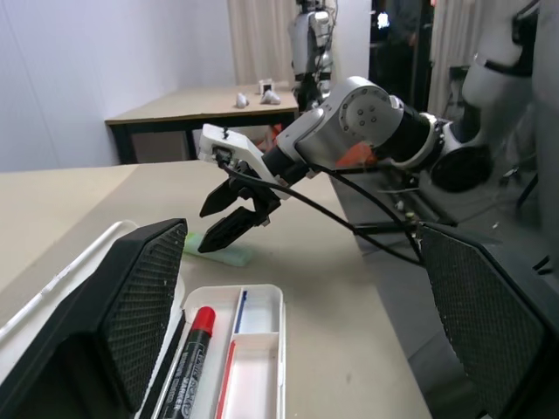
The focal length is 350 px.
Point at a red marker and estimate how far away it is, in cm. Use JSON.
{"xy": [179, 401], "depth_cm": 22.8}
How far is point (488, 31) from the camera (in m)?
0.329
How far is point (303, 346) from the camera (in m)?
0.271
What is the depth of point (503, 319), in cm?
6.5
